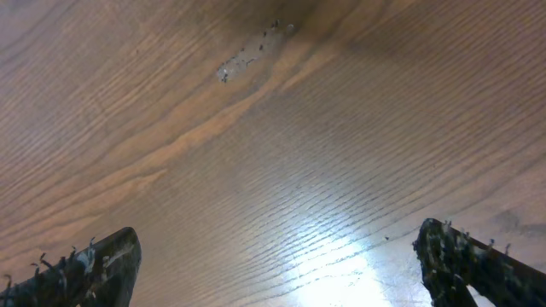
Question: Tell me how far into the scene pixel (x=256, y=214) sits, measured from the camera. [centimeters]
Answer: 26.9cm

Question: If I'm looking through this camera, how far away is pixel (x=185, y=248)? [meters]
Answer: 0.291m

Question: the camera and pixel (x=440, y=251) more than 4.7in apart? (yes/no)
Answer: no

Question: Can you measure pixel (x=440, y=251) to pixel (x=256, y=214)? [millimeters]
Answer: 200mm

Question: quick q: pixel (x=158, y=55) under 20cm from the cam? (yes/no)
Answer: no

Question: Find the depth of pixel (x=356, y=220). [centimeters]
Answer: 24.9cm

